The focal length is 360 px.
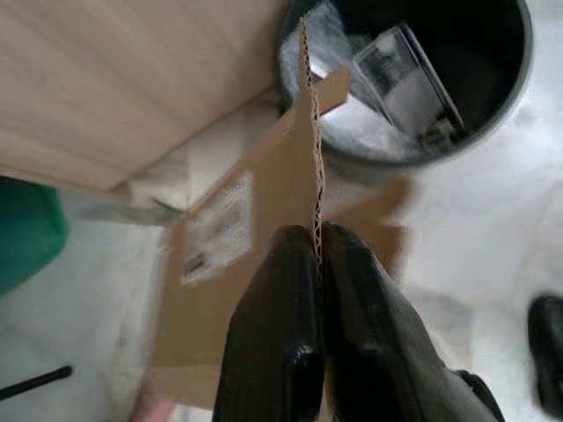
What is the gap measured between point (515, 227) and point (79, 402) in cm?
98.8

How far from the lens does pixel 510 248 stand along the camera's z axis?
0.605m

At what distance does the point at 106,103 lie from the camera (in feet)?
1.549

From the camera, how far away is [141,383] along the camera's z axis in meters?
0.782

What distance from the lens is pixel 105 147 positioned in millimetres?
549

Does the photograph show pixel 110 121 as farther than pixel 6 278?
No

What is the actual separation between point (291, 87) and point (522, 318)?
1.723 feet

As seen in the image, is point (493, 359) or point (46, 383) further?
point (46, 383)

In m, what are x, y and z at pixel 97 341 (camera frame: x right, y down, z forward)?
(-0.431, 0.295, 0.815)

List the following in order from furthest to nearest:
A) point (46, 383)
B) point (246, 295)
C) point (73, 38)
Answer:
point (46, 383) → point (73, 38) → point (246, 295)

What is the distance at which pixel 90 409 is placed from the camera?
809 millimetres

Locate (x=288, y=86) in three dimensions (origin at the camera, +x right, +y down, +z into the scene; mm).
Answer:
(7, -172, 477)

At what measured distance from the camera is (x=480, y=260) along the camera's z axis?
0.609 m

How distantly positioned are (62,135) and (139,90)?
0.401 feet

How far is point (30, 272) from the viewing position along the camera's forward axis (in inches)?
33.22

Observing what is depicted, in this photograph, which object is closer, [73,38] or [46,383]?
[73,38]

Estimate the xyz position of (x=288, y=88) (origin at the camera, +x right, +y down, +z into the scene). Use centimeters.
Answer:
(0.6, -16.9, 47.8)

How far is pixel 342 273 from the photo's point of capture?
6.9 cm

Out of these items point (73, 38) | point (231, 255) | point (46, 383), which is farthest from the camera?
point (46, 383)

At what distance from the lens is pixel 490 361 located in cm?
57.7

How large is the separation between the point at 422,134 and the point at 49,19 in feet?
1.618

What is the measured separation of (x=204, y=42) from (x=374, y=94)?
26.9 centimetres

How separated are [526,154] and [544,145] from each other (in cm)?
3.4
